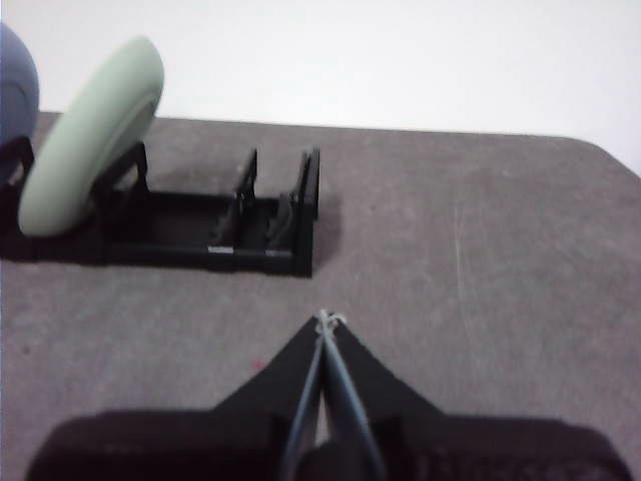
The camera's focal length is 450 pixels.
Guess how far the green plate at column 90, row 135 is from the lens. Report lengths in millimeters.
320 mm
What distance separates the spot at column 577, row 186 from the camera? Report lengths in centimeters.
57.9 cm
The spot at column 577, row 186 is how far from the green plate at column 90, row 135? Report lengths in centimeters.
55.0 cm
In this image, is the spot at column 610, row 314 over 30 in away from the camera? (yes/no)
no
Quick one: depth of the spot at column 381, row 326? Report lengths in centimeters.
34.8 cm
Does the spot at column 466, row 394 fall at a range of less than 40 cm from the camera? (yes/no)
yes
